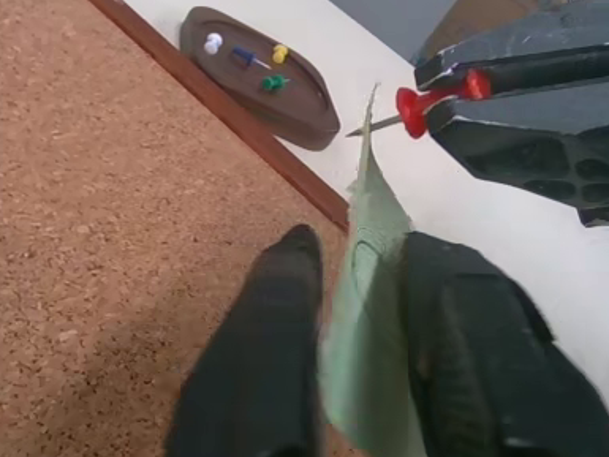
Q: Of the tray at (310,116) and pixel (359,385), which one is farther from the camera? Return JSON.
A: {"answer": "tray at (310,116)"}
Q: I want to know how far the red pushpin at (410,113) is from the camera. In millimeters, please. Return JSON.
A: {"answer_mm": 90}
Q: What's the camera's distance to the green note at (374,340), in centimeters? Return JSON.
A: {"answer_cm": 8.3}
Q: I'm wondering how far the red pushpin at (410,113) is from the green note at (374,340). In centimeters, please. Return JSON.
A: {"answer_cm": 3.3}
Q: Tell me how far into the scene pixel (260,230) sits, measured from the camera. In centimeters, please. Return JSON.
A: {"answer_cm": 21.8}
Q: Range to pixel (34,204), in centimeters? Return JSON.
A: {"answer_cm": 16.5}
